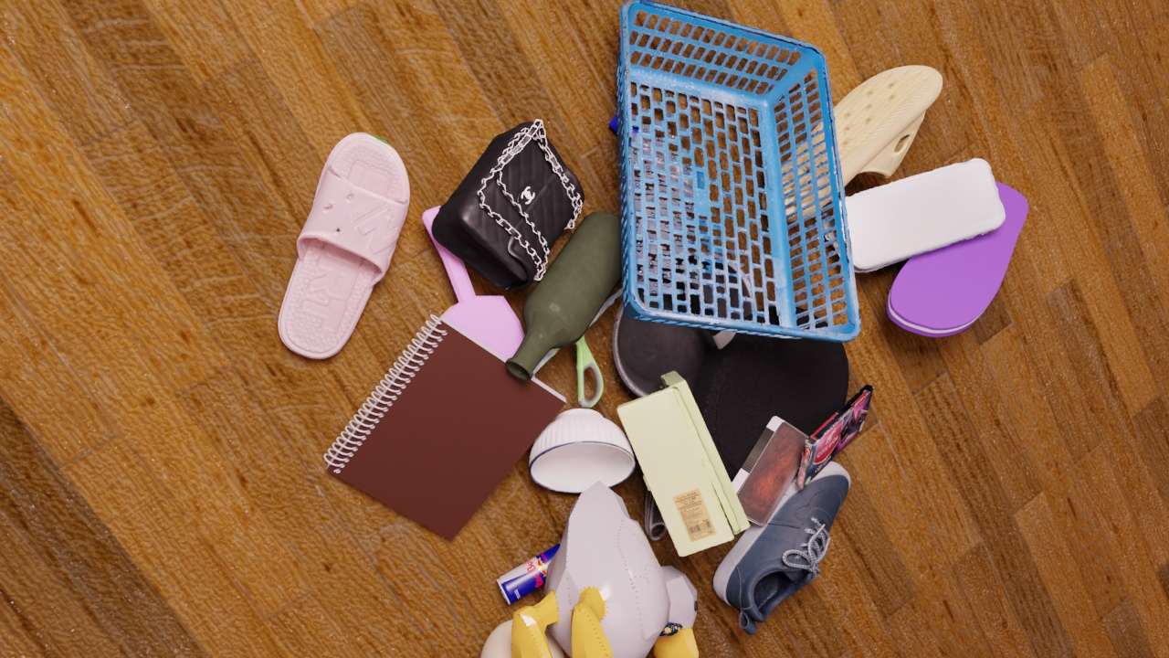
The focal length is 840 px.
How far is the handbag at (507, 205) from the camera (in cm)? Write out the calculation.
Edge pixels: (542, 120), (445, 246)
Physical size across the view ≈ 16.5 cm
Size in pixels = √((542 - 445)² + (246 - 120)²) = 159 px
Distance = focal length × physical size / size in pixels = 840 × 16.5 / 159 = 87.2 cm
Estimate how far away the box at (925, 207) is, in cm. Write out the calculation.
Edge pixels: (849, 237), (997, 187)
Physical size across the view ≈ 19.0 cm
Size in pixels = √((997 - 849)² + (237 - 187)²) = 156 px
Distance = focal length × physical size / size in pixels = 840 × 19.0 / 156 = 102.3 cm
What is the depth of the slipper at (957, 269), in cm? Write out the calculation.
Edge pixels: (892, 321), (1028, 204)
Physical size across the view ≈ 23.0 cm
Size in pixels = √((1028 - 892)² + (321 - 204)²) = 179 px
Distance = focal length × physical size / size in pixels = 840 × 23.0 / 179 = 107.9 cm
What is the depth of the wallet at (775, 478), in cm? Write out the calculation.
Edge pixels: (802, 432), (747, 519)
Physical size across the view ≈ 12.4 cm
Size in pixels = √((802 - 747)² + (519 - 432)²) = 103 px
Distance = focal length × physical size / size in pixels = 840 × 12.4 / 103 = 101.1 cm
